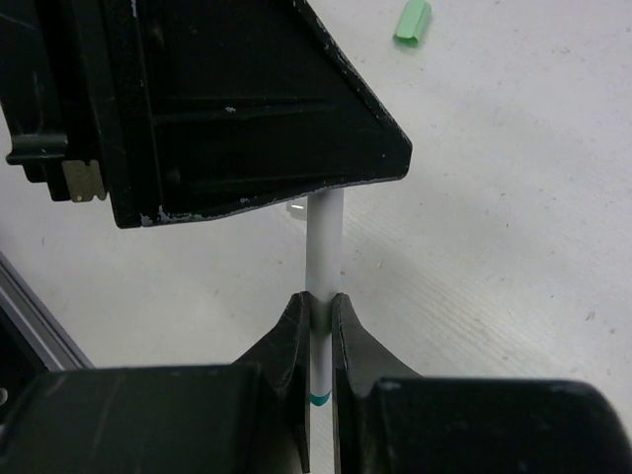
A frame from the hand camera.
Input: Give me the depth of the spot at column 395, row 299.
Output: 283 millimetres
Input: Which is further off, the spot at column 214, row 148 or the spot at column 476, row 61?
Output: The spot at column 476, row 61
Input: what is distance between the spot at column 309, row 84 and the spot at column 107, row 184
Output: 52 millimetres
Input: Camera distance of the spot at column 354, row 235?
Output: 302 millimetres
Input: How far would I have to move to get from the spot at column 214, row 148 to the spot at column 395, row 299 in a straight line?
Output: 215 millimetres
